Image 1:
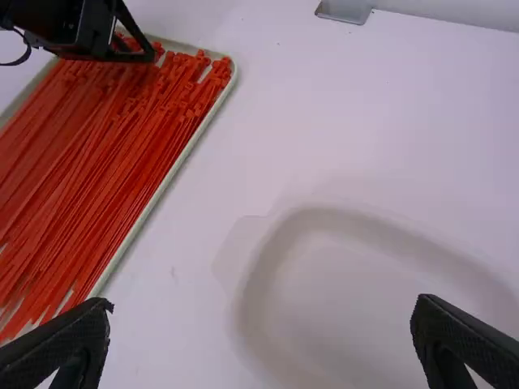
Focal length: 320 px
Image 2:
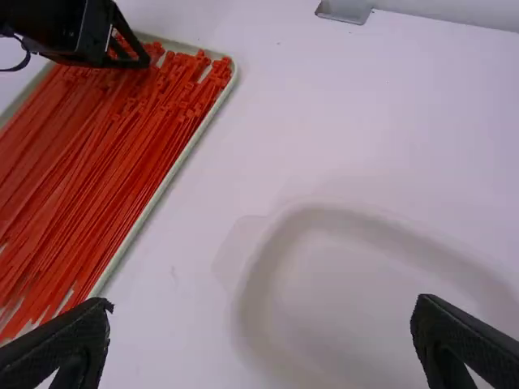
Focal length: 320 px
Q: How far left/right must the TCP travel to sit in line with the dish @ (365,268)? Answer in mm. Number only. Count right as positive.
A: +85
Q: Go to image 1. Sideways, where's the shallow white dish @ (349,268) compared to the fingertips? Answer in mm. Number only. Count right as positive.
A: +72
